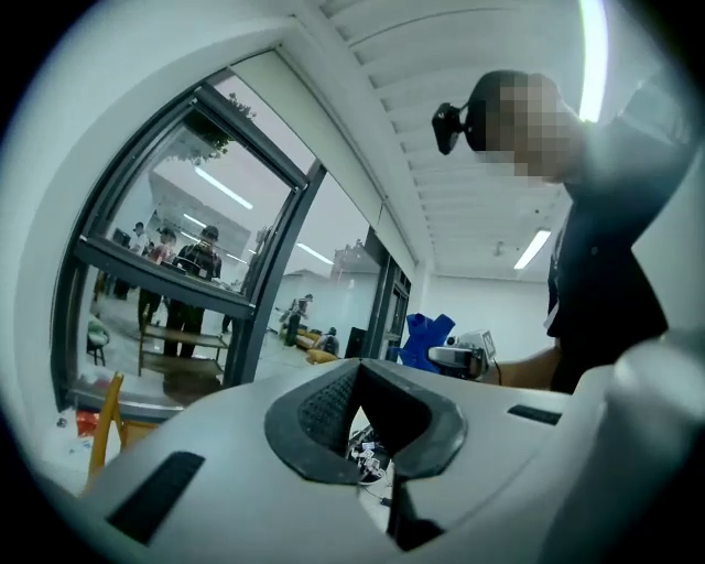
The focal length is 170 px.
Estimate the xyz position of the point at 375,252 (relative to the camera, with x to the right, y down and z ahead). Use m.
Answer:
(0.251, -0.370, 2.252)

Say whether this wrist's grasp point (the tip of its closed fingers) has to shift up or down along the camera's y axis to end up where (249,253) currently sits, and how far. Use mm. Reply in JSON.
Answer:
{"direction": "up", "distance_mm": 191}

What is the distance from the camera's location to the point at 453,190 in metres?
1.79

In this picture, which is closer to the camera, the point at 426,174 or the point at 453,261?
the point at 426,174

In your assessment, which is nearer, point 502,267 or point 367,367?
point 367,367

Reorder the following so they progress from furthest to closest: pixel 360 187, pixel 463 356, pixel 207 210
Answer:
1. pixel 360 187
2. pixel 207 210
3. pixel 463 356

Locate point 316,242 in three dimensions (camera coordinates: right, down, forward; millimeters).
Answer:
(-312, -286, 1254)

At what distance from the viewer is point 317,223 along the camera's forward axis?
4.035 ft

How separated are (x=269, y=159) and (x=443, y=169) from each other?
5.891ft

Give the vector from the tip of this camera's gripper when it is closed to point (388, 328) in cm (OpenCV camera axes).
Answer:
(46.6, 68.9, 231.0)

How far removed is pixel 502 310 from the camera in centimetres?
286.2

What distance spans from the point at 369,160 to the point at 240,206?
1.28m

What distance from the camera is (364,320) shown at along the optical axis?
83.66 inches

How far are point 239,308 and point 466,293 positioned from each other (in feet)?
12.95

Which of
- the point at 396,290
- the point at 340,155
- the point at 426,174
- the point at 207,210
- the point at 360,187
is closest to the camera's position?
the point at 207,210

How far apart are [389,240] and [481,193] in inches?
53.41

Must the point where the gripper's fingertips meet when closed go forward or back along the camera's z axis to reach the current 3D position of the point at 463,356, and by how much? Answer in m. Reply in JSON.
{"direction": "forward", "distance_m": 0.140}

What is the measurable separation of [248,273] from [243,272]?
0.084ft

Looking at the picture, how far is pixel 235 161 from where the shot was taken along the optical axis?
631 mm

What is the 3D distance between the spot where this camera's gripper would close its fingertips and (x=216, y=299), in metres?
0.82

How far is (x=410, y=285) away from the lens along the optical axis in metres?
3.13

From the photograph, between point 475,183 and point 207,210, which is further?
point 475,183

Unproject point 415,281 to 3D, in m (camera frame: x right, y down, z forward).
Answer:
(1.163, 0.036, 3.169)

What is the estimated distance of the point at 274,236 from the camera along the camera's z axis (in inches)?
33.77

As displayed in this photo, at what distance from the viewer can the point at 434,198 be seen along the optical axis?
2030 millimetres

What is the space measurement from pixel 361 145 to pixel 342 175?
1.462ft

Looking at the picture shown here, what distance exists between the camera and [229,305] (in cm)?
67.2
